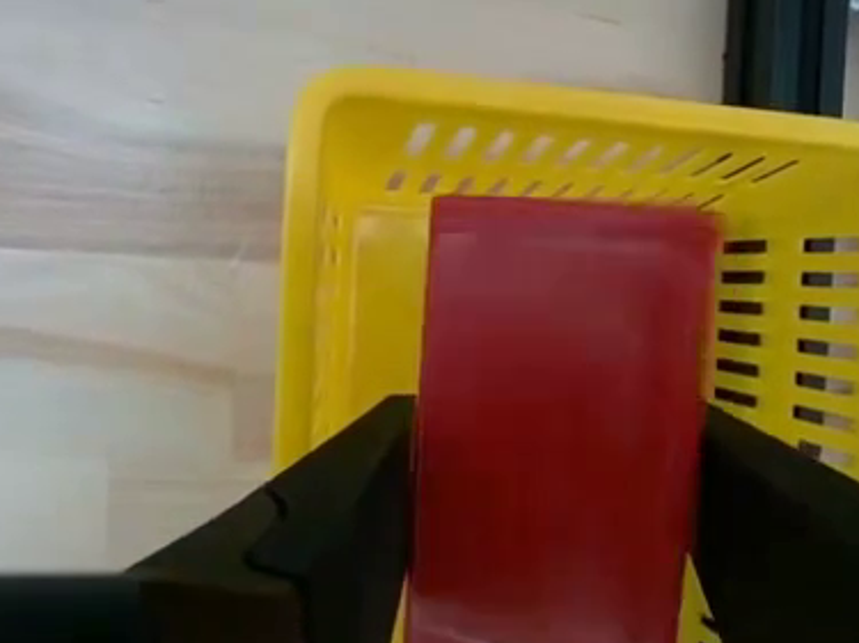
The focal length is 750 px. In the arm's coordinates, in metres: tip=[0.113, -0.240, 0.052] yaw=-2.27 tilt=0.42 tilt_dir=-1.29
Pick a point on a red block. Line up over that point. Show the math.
Red block: at (560, 408)
Spot straight below the gripper: (550, 427)
Gap right in the image ≈ -0.006 m
Gap up in the image ≈ 0.005 m
Image right, in the arm's axes = (cos(yaw), sin(yaw)) = (cos(-2.27), sin(-2.27)) = (-0.644, -0.765)
Image up, in the arm's axes = (-sin(yaw), cos(yaw)) = (0.765, -0.644)
Move = gap right * image right + gap up * image up = -0.006 * (-0.644, -0.765) + 0.005 * (0.765, -0.644) = (0.008, 0.001) m
New position = tip + move = (0.113, -0.240) + (0.008, 0.001) = (0.121, -0.239) m
Length of the move = sqrt(0.008^2 + 0.001^2) = 0.008 m
Lined up already (within 0.02 m)? 0.008 < 0.02, so yes
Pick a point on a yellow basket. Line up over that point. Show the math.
Yellow basket: at (814, 184)
Spot straight below the gripper: (550, 427)
Gap right in the image ≈ 0.062 m
Gap up in the image ≈ 0.041 m
Image right, in the arm's axes = (cos(yaw), sin(yaw)) = (cos(-2.27), sin(-2.27)) = (-0.644, -0.765)
Image up, in the arm's axes = (-sin(yaw), cos(yaw)) = (0.765, -0.644)
Move = gap right * image right + gap up * image up = 0.062 * (-0.644, -0.765) + 0.041 * (0.765, -0.644) = (-0.009, -0.074) m
New position = tip + move = (0.113, -0.240) + (-0.009, -0.074) = (0.104, -0.314) m
Length of the move = sqrt((-0.009)^2 + (-0.074)^2) = 0.075 m
Lined up already (within 0.02 m)? 0.075 >= 0.02, so no
